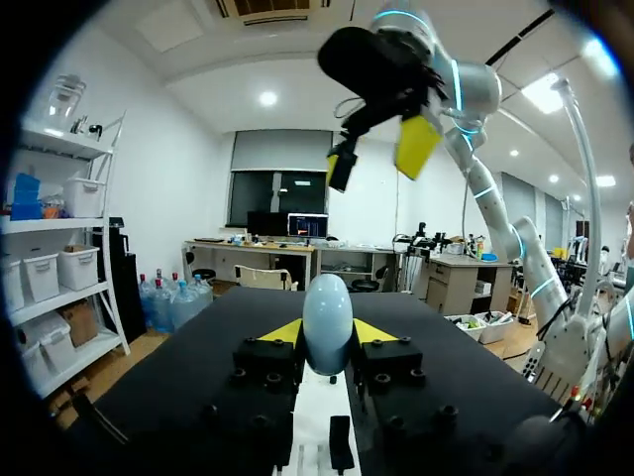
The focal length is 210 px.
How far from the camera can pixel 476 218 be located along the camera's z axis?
288.0 cm

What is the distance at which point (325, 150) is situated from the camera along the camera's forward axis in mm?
2957

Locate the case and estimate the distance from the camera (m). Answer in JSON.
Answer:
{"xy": [327, 318], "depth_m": 0.093}

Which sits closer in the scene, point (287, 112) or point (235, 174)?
point (287, 112)

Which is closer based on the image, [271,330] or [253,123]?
[271,330]

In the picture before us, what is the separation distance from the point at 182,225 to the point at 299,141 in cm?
208.4

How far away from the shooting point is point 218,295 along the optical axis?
2.31 m

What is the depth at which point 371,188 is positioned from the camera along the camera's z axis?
2.94 m

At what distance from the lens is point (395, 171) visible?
9.575 feet

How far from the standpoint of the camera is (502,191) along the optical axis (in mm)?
2829

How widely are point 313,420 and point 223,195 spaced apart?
130.01 inches

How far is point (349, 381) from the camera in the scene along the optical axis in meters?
0.27

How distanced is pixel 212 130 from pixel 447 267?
11.684 feet

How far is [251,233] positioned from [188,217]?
0.91m

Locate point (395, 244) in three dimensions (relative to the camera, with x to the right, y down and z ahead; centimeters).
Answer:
(91.9, 3.0, 268.2)

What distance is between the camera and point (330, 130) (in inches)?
113.80

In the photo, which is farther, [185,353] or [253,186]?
[253,186]

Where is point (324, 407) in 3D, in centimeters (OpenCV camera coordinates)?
(-0.3, 21.5, 21.0)
